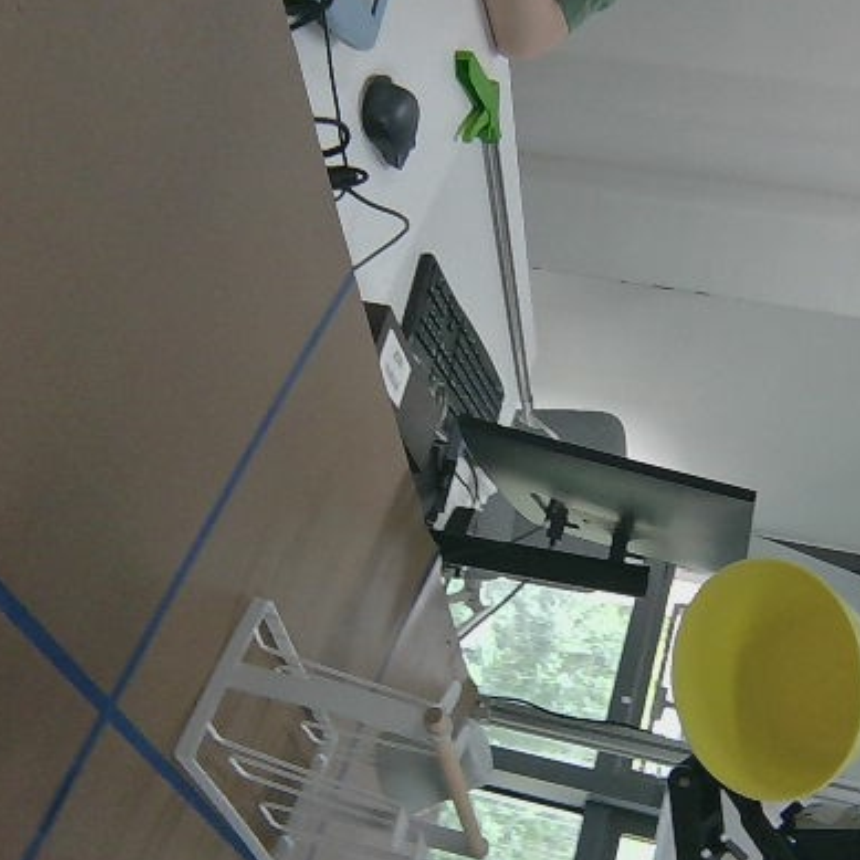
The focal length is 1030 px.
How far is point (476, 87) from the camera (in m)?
1.341
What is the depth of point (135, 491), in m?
0.586
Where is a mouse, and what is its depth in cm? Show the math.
Position in the image: (390, 107)
Edges: (390, 78), (390, 164)
Span in the image = 164 - 78 = 86 px
Physical span: about 9.0 cm
Distance = focal length * physical span / span in the image = 1030 * 9.0 / 86 = 107.8 cm
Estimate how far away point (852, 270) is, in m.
2.299
